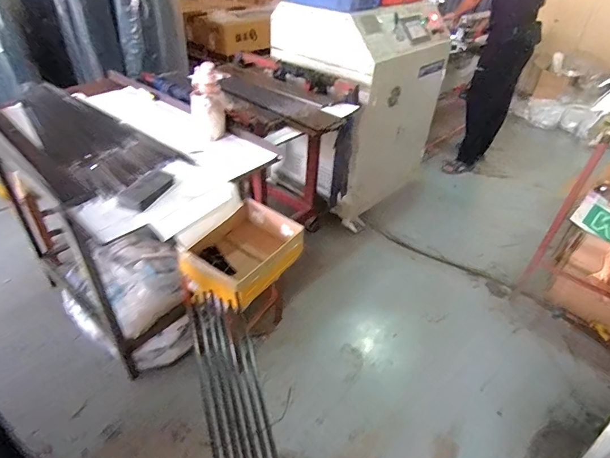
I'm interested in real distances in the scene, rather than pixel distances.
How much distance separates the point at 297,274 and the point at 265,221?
73.1 centimetres

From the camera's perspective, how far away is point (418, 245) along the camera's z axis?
2.298 metres

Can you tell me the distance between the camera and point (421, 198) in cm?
261.2

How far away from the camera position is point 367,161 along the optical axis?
2176 mm

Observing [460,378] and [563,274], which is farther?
[563,274]

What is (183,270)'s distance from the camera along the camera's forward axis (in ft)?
4.427

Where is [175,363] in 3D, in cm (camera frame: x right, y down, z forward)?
(-52.6, 54.3, 153.9)

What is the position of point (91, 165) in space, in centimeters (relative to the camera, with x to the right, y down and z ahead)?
(-65.1, -19.3, 114.3)

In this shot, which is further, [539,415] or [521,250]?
[521,250]

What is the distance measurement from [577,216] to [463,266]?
596 mm

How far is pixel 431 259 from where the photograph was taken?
87.04 inches

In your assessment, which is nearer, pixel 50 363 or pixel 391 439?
pixel 391 439

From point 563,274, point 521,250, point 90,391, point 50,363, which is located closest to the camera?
point 90,391

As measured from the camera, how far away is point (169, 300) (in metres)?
1.522

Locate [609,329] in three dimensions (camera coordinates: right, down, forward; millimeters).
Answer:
(1430, 471, 1845)

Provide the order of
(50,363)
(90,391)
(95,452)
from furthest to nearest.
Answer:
(50,363), (90,391), (95,452)

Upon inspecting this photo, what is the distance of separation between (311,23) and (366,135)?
0.617 m

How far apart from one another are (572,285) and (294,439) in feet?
4.977

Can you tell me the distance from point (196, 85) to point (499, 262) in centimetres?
189.9

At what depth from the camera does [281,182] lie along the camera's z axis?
2.571 m

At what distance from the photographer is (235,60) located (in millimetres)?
2161

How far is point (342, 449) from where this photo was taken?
53.90 inches

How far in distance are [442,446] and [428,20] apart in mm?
2008
